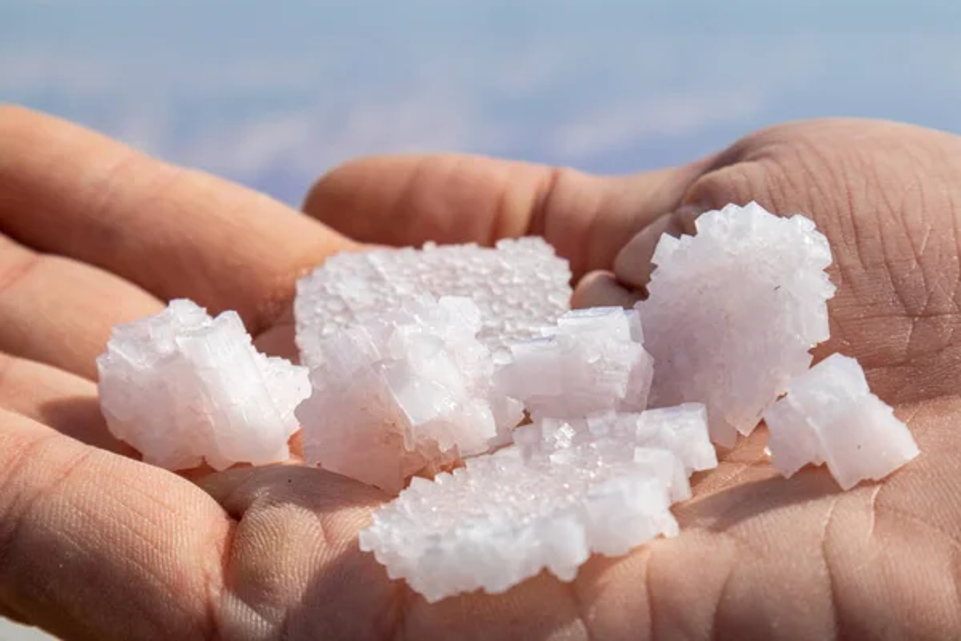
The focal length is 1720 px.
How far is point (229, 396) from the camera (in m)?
0.286
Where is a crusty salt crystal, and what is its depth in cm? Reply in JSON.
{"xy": [524, 516], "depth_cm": 23.1}
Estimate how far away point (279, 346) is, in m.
0.342
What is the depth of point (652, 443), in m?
0.246
